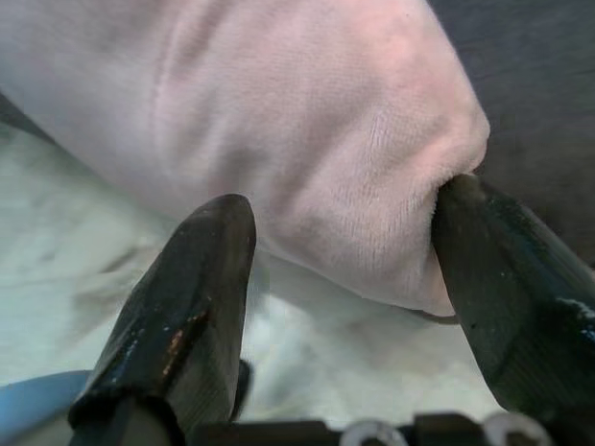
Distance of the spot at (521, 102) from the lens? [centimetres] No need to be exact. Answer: 22 cm.
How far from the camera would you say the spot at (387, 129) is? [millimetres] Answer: 88 mm.
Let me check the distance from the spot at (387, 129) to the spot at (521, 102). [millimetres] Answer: 180 mm.
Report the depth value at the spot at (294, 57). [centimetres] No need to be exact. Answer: 9 cm.
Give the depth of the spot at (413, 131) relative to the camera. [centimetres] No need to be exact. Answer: 9 cm.
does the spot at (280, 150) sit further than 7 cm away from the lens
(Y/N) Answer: Y.
